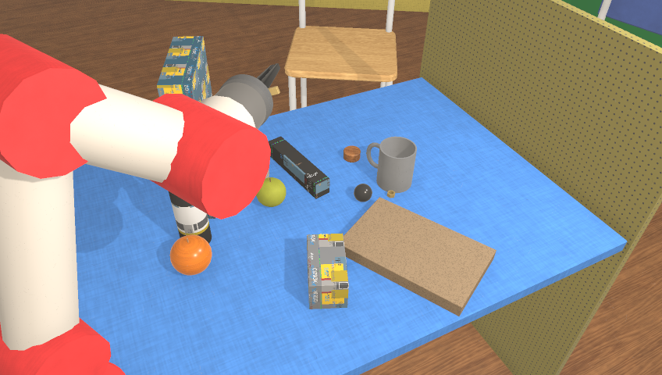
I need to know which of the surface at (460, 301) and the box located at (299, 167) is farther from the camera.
the box located at (299, 167)
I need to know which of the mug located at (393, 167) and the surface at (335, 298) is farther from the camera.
the mug located at (393, 167)
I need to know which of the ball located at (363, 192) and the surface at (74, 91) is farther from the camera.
the ball located at (363, 192)
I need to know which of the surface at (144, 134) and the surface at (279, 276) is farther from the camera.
the surface at (279, 276)
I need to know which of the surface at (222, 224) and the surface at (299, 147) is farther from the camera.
the surface at (299, 147)
